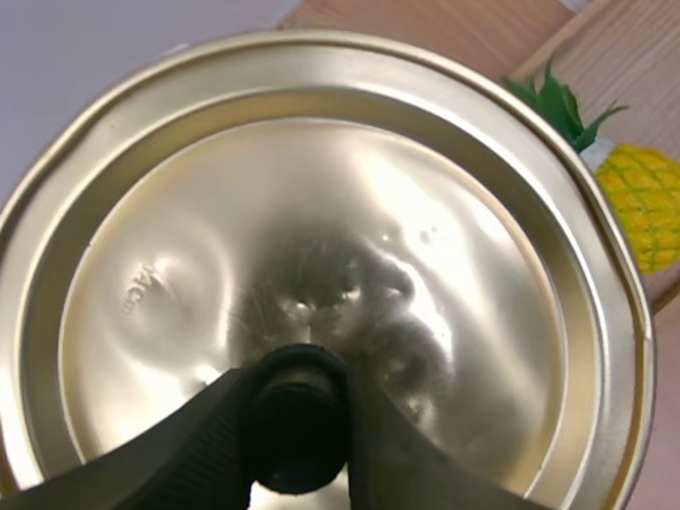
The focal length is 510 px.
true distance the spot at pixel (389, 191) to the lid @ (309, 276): 3 cm.
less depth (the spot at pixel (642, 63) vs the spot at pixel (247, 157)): The spot at pixel (247, 157).
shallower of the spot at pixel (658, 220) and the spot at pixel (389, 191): The spot at pixel (389, 191).
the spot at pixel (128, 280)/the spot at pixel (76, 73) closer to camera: The spot at pixel (128, 280).
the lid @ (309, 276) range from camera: 15 cm.
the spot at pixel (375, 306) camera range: 15 cm.
